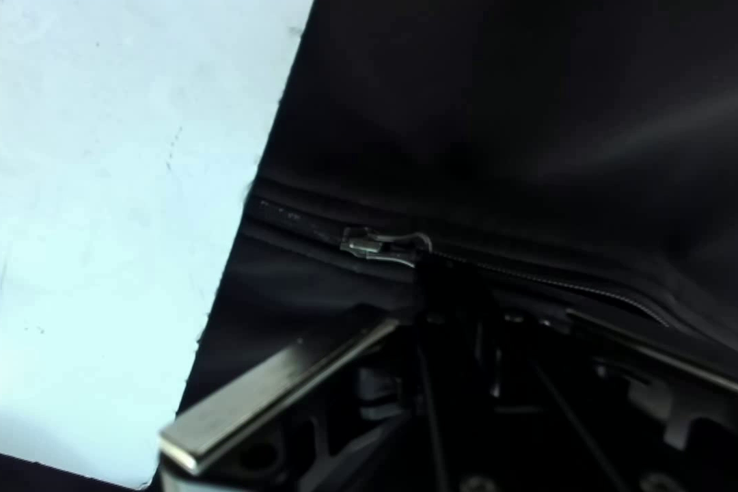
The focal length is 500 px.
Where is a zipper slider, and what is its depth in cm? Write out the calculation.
Pixel: (376, 247)
Edge pixels: (341, 243), (431, 251)
Size in the image = sqrt((431 - 341)^2 + (251 - 243)^2) = 90 px
Actual size ≈ 3.3 cm
Distance = focal length * actual size / size in the image = 500 * 3.3 / 90 = 18.3 cm
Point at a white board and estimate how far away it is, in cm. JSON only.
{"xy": [103, 100], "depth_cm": 15.4}
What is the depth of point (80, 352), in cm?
19.2
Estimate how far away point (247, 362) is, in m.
0.203
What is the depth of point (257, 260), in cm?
18.4
